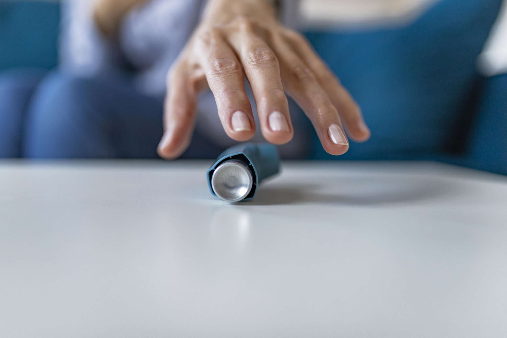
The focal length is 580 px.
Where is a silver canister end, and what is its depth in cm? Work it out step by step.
Position in the image: (232, 181)
Opposite edges: (220, 198), (244, 163)
Span in pixels = √((244 - 220)² + (198 - 163)²) = 42 px
Physical span ≈ 2.3 cm
Depth = focal length · physical span / span in pixels = 580 · 2.3 / 42 = 31.8 cm
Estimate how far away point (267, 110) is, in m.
0.318
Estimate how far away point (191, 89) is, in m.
0.436
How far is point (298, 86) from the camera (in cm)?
37.5
